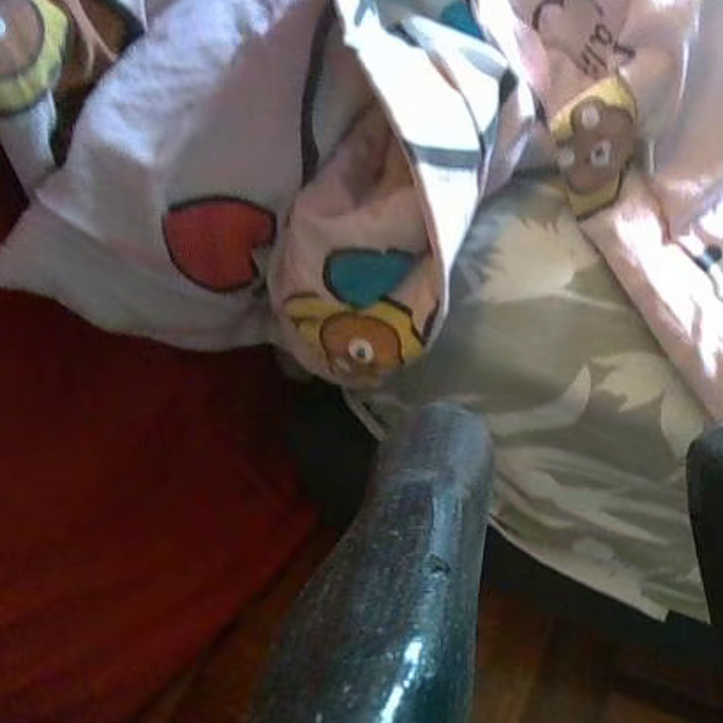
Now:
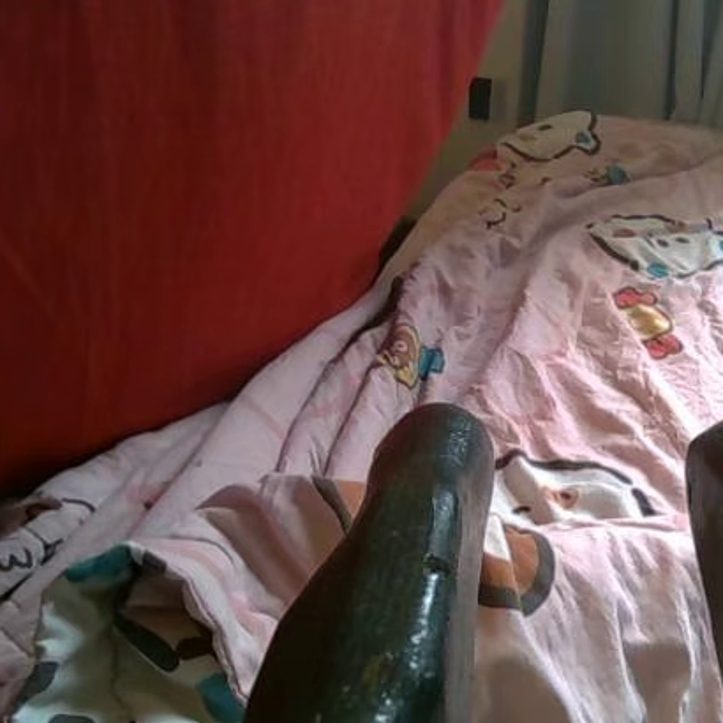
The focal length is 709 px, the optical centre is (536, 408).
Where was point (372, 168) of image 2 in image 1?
out of view
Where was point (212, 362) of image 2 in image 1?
out of view
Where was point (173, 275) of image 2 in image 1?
out of view
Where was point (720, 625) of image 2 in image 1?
on the gripper
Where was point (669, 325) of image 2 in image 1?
out of view
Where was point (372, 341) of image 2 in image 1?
out of view
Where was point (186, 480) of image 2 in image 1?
out of view
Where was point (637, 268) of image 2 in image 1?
out of view
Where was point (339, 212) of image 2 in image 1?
out of view
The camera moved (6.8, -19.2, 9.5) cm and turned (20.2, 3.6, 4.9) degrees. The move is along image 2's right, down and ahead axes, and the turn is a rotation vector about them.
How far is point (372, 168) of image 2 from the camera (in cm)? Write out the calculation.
Match in image 1: out of view, so can't triangulate
Depth by eye ≈ 54.3 cm
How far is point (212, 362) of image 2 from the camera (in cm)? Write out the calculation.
Match in image 1: out of view, so can't triangulate
Depth by eye ≈ 48.2 cm
